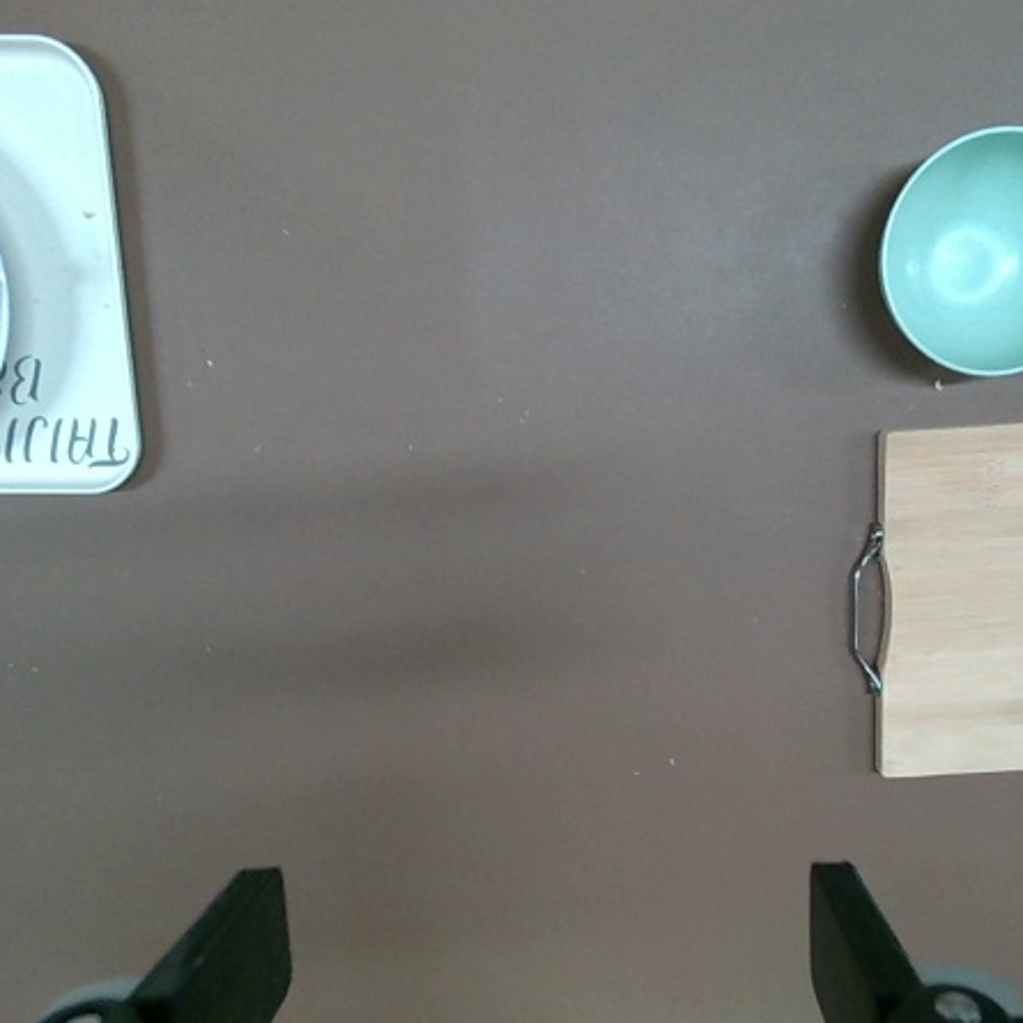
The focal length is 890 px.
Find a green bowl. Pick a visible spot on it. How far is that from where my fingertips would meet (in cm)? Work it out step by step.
Where the fingertips would meet: pixel (551, 879), depth ≈ 16.4 cm
Green bowl: pixel (1001, 247), depth ≈ 53.2 cm
Ahead = object depth - fingertip depth = 53.2 - 16.4 = 36.8 cm
Right of the fingertips ≈ 24.6 cm
Down from the fingertips ≈ -24.5 cm
Straight-line distance = √(ahead² + right² + down²) = √(36.8² + 24.6² + (-24.5)²) = 50.6 cm
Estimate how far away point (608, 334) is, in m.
0.554
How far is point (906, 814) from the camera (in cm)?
62.2
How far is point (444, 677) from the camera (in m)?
0.603
